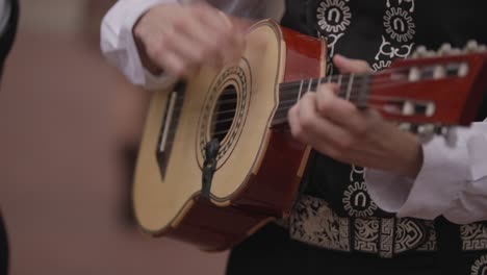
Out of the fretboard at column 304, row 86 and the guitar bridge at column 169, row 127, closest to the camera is the fretboard.
